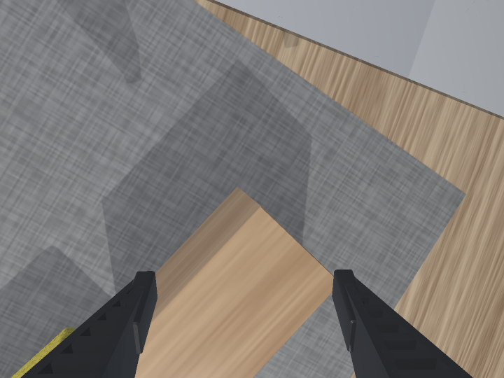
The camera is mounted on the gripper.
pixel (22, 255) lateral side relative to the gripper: Left.
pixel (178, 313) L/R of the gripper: Left.
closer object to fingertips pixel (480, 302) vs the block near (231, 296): The block near (231, 296).
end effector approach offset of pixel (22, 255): 5 cm.
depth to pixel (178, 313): 18 cm.
